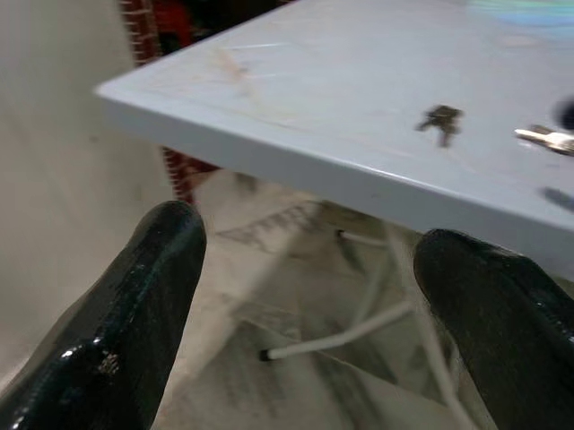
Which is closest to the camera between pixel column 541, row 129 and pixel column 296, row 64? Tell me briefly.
Pretty sure it's pixel column 541, row 129.
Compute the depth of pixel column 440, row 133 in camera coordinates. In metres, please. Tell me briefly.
0.307 m.
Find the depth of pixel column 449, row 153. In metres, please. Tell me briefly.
Around 0.284 m.
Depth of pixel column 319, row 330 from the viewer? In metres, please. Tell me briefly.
Its depth is about 0.952 m.
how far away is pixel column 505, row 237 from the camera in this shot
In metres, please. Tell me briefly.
Approximately 0.231 m.
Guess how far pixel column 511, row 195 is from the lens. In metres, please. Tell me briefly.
Roughly 0.242 m.
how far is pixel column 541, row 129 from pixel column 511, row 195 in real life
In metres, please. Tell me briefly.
I'd say 0.110 m.
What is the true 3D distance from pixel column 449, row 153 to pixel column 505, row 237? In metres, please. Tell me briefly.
Close to 0.083 m.
